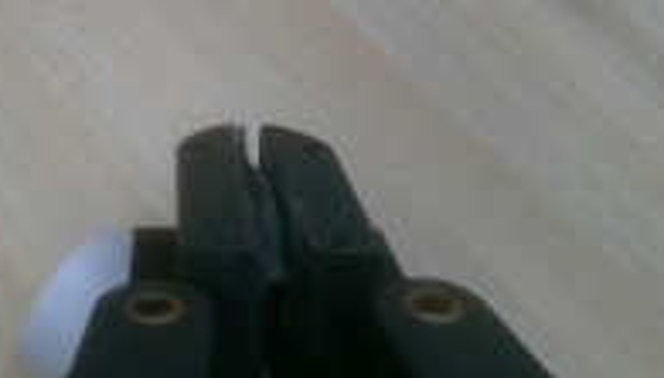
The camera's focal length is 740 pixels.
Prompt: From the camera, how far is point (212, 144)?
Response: 96 mm

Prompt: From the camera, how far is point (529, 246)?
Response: 140 mm

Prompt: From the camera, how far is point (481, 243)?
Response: 139 mm

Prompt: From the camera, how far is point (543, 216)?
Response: 143 mm

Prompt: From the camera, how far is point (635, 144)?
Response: 151 mm

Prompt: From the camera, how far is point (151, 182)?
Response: 133 mm

